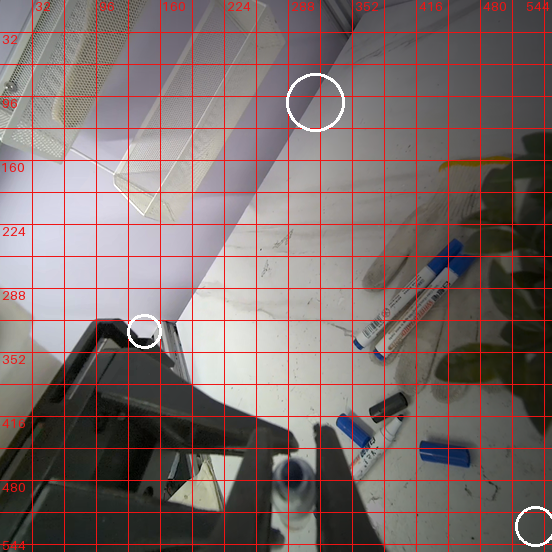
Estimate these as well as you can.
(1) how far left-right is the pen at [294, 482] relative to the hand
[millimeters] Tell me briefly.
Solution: Probably 2 mm to the right.
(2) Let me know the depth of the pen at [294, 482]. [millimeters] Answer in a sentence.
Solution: That's 77 mm.
